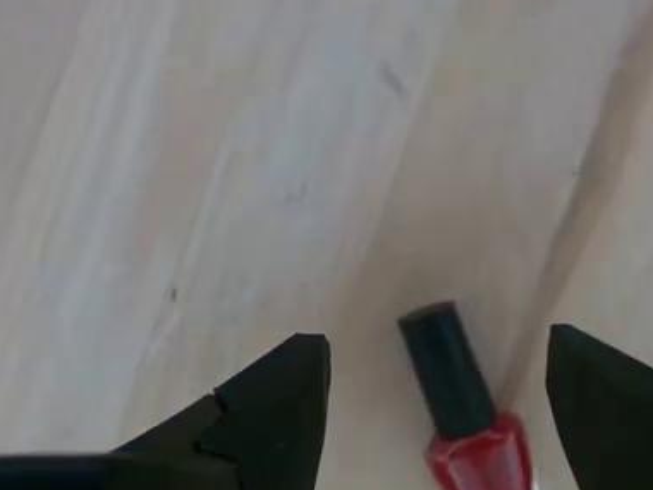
How distant is the spot at pixel x=535, y=210 from the spot at pixel x=284, y=324?
[A] 18.2cm
[B] 7.6cm
[C] 11.8cm
[D] 28.1cm
Answer: [B]
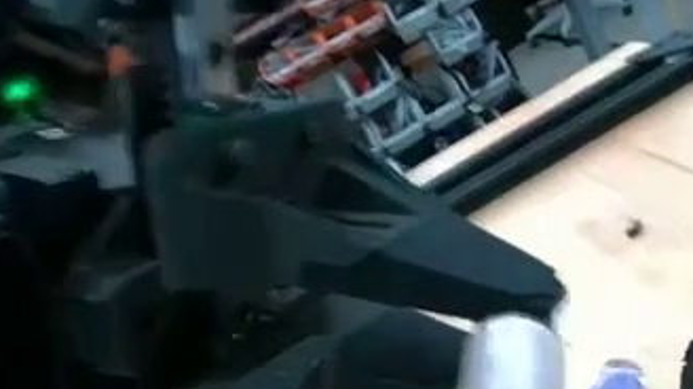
How distant is the spot at pixel x=611, y=170 from the spot at pixel x=615, y=70?
[A] 9.0cm
[B] 25.8cm
[C] 15.2cm
Answer: [C]
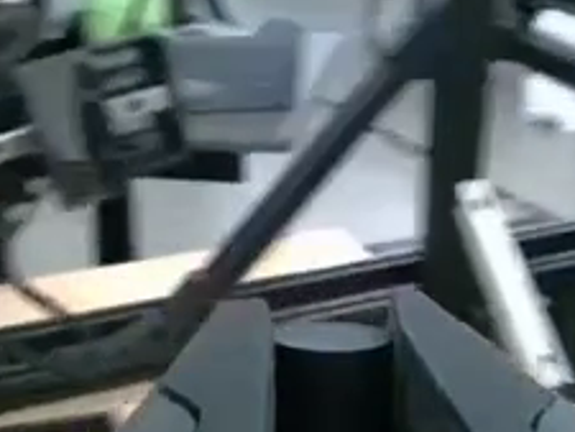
How distant is the spot at pixel x=346, y=313 from the spot at pixel x=60, y=146?
[A] 24.5cm
[B] 35.3cm
Answer: [B]
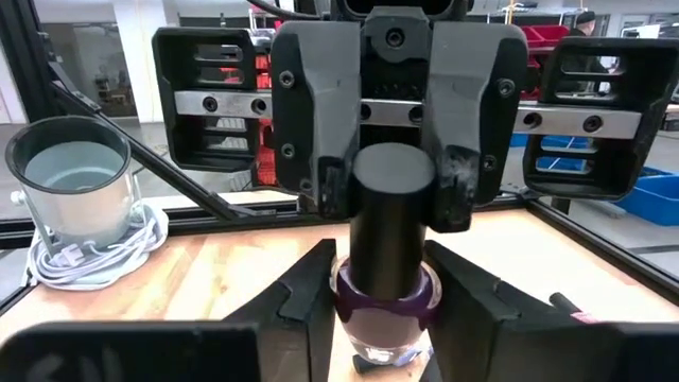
How distant is the spot at pixel x=203, y=225 from the spot at pixel x=477, y=67?
[A] 23.0cm
[B] 50.5cm
Answer: [B]
